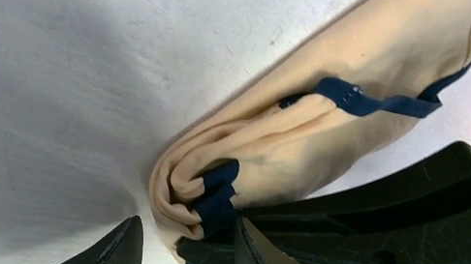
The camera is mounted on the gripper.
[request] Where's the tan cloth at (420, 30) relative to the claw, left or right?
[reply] right
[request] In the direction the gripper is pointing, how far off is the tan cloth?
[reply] 6.4 centimetres
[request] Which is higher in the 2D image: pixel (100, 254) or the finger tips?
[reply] the finger tips
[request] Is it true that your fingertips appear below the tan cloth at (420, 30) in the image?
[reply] yes
